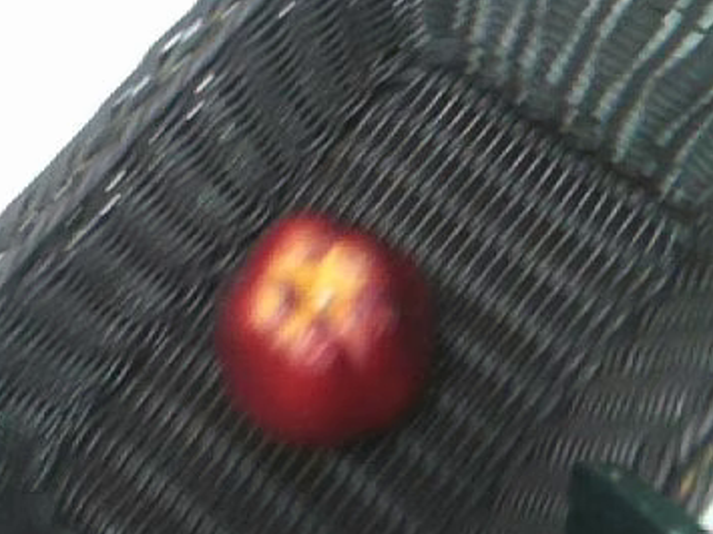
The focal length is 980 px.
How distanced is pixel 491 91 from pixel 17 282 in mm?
201

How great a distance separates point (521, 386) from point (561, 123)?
0.103 m

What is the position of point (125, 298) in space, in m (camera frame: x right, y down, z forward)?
(-0.080, 0.011, 0.335)

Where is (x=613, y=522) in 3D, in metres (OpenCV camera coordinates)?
(0.026, 0.026, 0.106)

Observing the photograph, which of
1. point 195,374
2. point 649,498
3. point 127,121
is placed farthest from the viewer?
point 195,374

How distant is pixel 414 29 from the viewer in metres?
0.385

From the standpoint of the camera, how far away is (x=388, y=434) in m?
0.356

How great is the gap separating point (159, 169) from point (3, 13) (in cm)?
14.8

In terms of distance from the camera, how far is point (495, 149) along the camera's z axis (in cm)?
39.1

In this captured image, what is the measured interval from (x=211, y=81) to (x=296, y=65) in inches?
1.59

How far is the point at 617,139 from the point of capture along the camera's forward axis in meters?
0.380

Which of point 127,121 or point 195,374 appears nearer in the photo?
point 127,121

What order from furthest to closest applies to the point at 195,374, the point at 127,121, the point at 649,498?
1. the point at 195,374
2. the point at 127,121
3. the point at 649,498

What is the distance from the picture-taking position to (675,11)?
0.331 metres

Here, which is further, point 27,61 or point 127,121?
point 27,61

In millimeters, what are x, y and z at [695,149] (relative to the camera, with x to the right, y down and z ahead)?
(117, -41, 361)

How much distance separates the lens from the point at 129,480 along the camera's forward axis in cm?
34.6

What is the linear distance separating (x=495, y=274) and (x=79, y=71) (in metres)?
0.188

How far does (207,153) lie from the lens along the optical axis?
327mm

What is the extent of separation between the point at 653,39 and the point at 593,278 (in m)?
0.087

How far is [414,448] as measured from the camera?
356 mm

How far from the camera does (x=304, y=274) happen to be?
1.042ft

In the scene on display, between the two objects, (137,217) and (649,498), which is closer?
(649,498)
